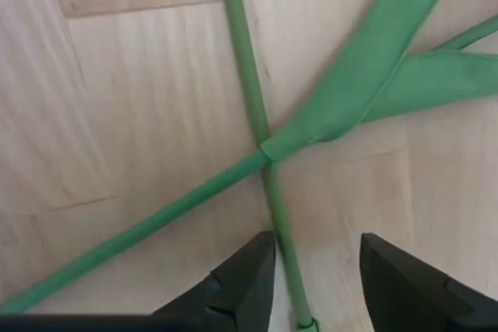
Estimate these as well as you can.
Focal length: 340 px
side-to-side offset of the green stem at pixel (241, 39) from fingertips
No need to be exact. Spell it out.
two centimetres left

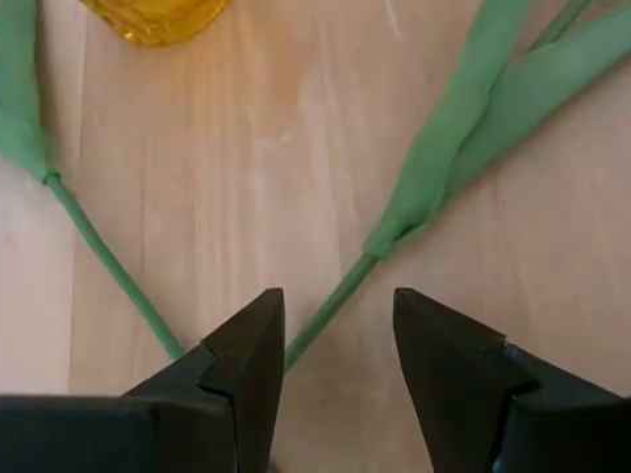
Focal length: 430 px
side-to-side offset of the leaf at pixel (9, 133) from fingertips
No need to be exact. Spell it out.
twelve centimetres left

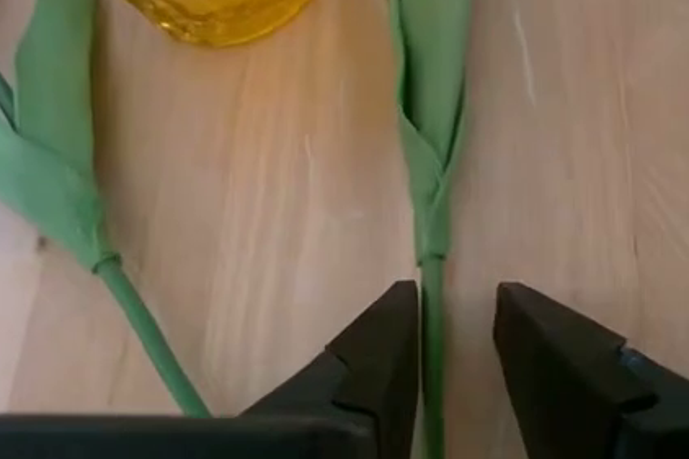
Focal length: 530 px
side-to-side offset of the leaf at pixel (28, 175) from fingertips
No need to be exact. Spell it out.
ten centimetres left

